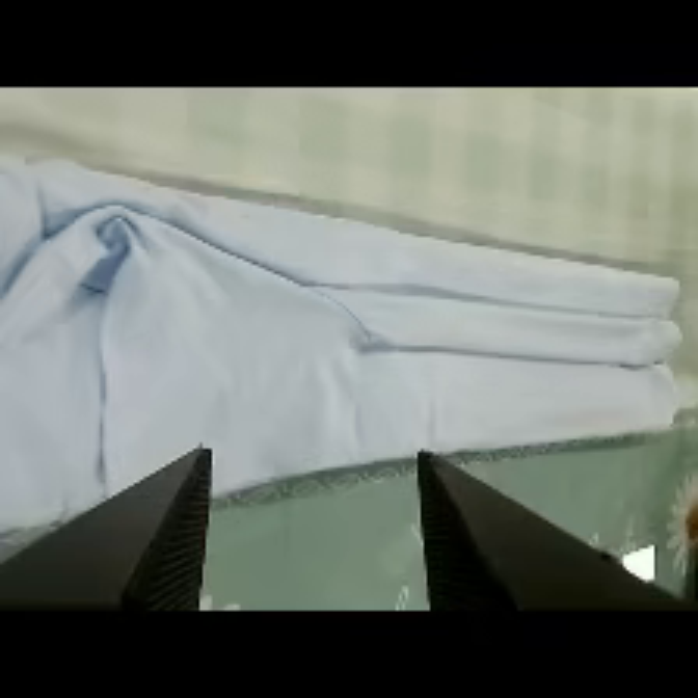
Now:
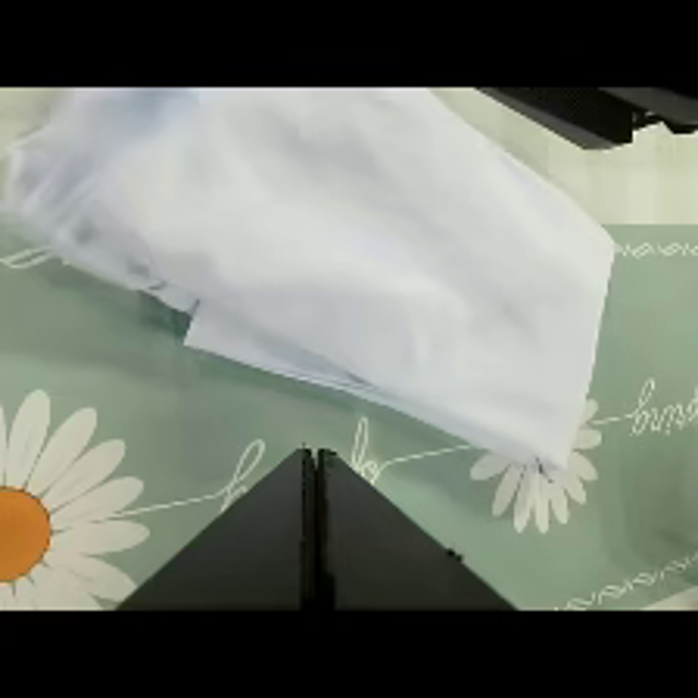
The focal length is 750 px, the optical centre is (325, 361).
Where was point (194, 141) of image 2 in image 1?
[324, 403]
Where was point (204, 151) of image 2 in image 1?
[329, 409]
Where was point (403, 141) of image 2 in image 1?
[459, 380]
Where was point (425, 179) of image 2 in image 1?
[471, 406]
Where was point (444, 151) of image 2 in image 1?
[485, 383]
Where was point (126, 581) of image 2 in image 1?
out of view
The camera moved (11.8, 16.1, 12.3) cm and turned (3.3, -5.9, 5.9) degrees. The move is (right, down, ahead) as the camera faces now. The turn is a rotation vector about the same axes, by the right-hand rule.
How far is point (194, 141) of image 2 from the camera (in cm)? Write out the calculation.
In image 1: (324, 403)
Lens distortion: small
With the camera's turn undone = (324, 403) rotated by (-3.3, 5.9, -5.9) degrees = (408, 443)
Disparity in y = 443 − 141 = 302 px
Pixels from centre = 443 − 361 = 82 px
Depth = (focal length × move down − pixels from centre × move ahead) ÷ disparity = (750 × 16.1 − 82 × 12.3) ÷ 302 = (12075 − 1008.6) ÷ 302 = 11066.4 ÷ 302 = 36.6 cm
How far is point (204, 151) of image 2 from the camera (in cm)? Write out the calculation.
In image 1: (329, 409)
Lens distortion: small
With the camera's turn undone = (329, 409) rotated by (-3.3, 5.9, -5.9) degrees = (414, 448)
Disparity in y = 448 − 151 = 297 px
Pixels from centre = 448 − 361 = 87 px
Depth = (focal length × move down − pixels from centre × move ahead) ÷ disparity = (750 × 16.1 − 87 × 12.3) ÷ 297 = (12075 − 1070.1) ÷ 297 = 11004.9 ÷ 297 = 37.1 cm
